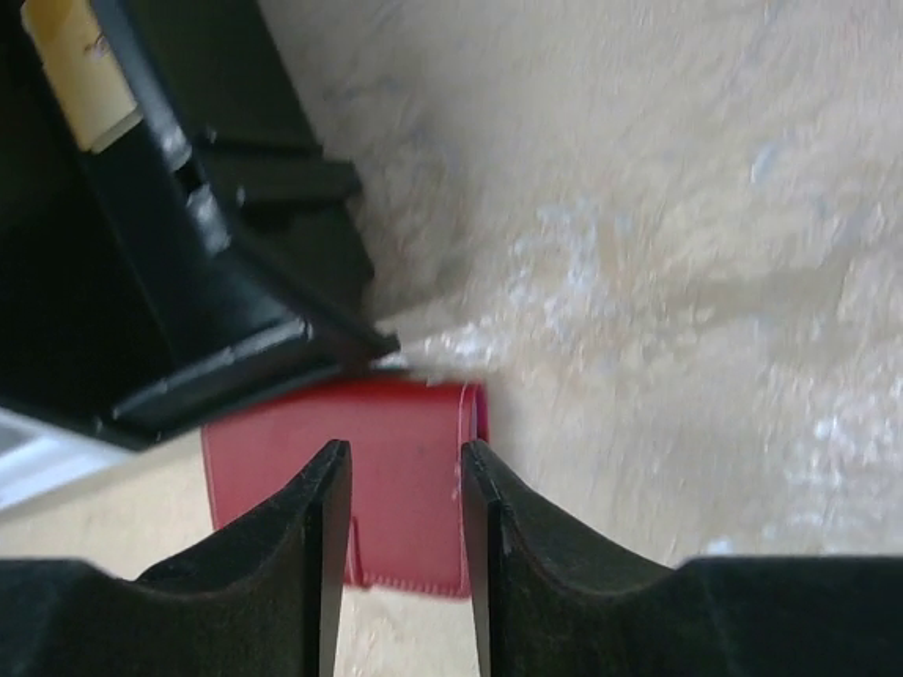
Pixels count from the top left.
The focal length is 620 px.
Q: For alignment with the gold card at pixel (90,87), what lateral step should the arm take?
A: My estimate is 11.4 cm to the left.
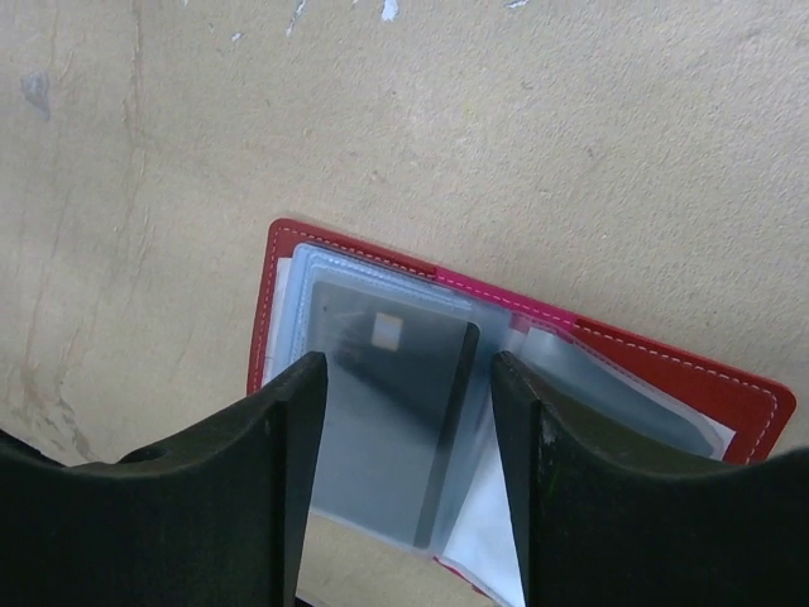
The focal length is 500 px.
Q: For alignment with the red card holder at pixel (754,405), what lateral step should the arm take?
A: My estimate is 9.2 cm to the right.
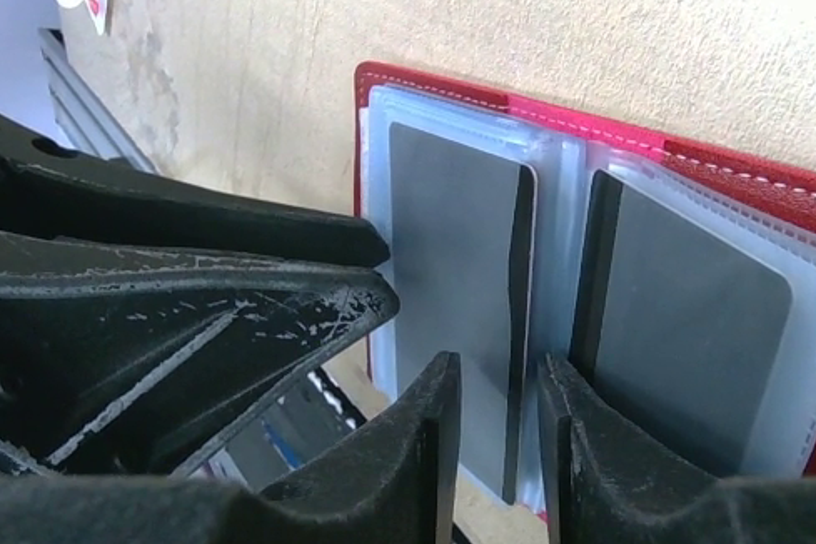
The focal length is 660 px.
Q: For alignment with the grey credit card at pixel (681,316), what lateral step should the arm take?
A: My estimate is 3.0 cm to the right.
